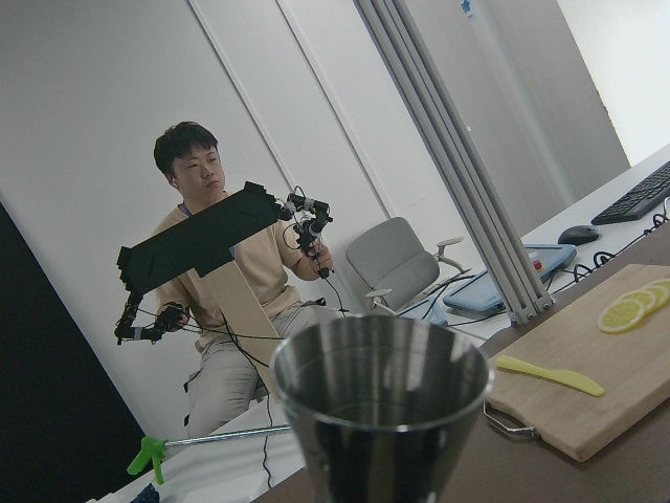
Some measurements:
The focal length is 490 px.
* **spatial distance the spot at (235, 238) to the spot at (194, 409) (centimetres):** 56
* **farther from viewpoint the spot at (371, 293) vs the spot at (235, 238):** spot at (371, 293)
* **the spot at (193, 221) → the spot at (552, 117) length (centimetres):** 208
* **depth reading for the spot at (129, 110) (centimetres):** 238
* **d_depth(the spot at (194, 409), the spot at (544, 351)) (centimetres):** 82
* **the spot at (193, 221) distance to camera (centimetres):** 124
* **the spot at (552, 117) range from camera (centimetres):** 254
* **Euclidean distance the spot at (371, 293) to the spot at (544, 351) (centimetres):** 177
